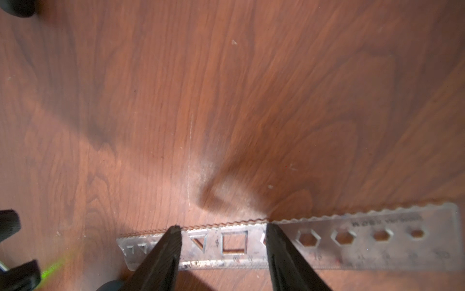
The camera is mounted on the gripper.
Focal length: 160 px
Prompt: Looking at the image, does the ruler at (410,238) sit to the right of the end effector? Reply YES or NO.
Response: YES

